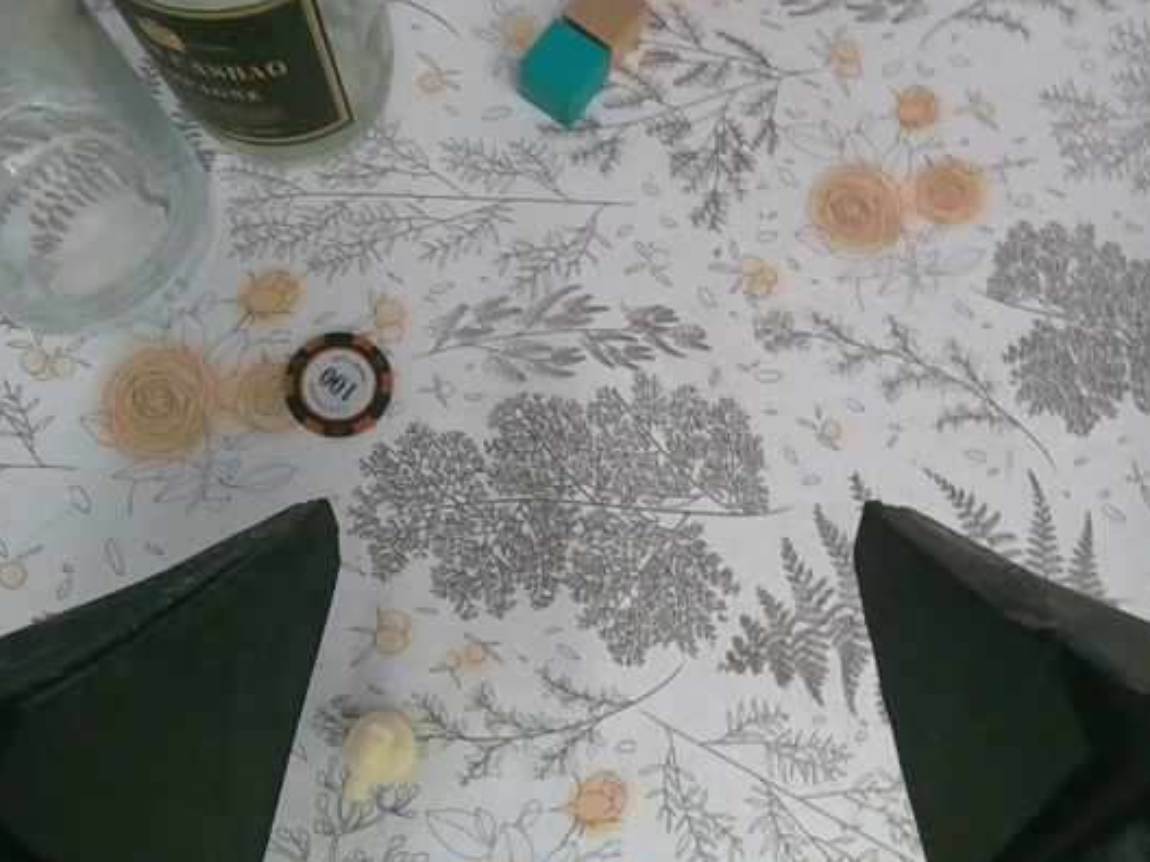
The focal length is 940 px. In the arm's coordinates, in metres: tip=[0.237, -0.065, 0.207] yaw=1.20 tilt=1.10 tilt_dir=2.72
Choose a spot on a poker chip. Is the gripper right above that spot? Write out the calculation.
Poker chip: pixel (336, 382)
Where the gripper would land: (544, 578)
Error right in the picture ≈ -0.077 m
Error up in the picture ≈ 0.071 m
Picture right, in the arm's axes = (cos(yaw), sin(yaw)) = (cos(1.20), sin(1.20)) = (0.362, 0.932)
Picture up, in the arm's axes = (-sin(yaw), cos(yaw)) = (-0.932, 0.362)
Move = error right × picture right + error up × picture up = -0.077 × (0.362, 0.932) + 0.071 × (-0.932, 0.362) = (-0.094, -0.046) m
Target = tip + move = (0.237, -0.065) + (-0.094, -0.046) = (0.143, -0.111) m
Distance to move = √((-0.094)² + (-0.046)²) = 0.105 m
Lined up (within 0.02 m)? 0.105 ≥ 0.02, so no
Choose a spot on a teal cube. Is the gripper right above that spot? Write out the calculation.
Teal cube: pixel (567, 59)
Where the gripper would land: (544, 578)
Error right in the picture ≈ 0.004 m
Error up in the picture ≈ 0.193 m
Picture right, in the arm's axes = (cos(yaw), sin(yaw)) = (cos(1.20), sin(1.20)) = (0.362, 0.932)
Picture up, in the arm's axes = (-sin(yaw), cos(yaw)) = (-0.932, 0.362)
Move = error right × picture right + error up × picture up = 0.004 × (0.362, 0.932) + 0.193 × (-0.932, 0.362) = (-0.178, 0.074) m
Target = tip + move = (0.237, -0.065) + (-0.178, 0.074) = (0.059, 0.009) m
Distance to move = √((-0.178)² + 0.074²) = 0.193 m
Lined up (within 0.02 m)? 0.193 ≥ 0.02, so no
